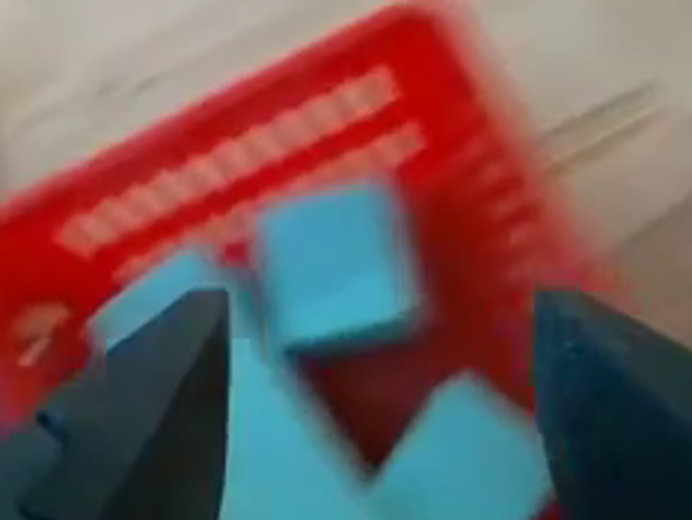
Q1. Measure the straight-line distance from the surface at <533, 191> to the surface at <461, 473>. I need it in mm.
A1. 58

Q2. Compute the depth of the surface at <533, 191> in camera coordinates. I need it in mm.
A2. 183

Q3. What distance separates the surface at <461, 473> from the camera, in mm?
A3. 195

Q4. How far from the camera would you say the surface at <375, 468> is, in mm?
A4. 217

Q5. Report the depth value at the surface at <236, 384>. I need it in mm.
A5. 211

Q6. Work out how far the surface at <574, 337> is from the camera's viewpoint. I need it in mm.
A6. 94

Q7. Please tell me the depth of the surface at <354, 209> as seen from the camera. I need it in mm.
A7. 204

